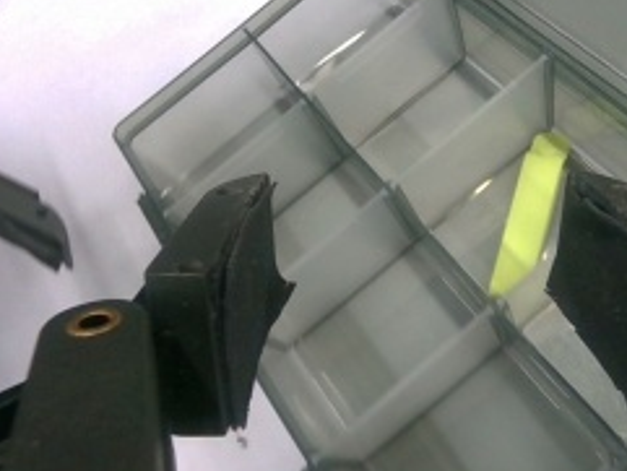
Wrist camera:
which is deeper the yellow-green strip @ <524, 230> or the spot at pixel <578, 16>
Answer: I'd go with the spot at pixel <578, 16>.
quick q: the spot at pixel <81, 84> under 0.7 m from the cam?
Answer: yes
depth from camera for the spot at pixel <391, 404>
Answer: The camera is 0.150 m from the spot at pixel <391, 404>.
In this picture, how far from the camera is the spot at pixel <485, 469>?
Answer: Looks like 0.168 m.
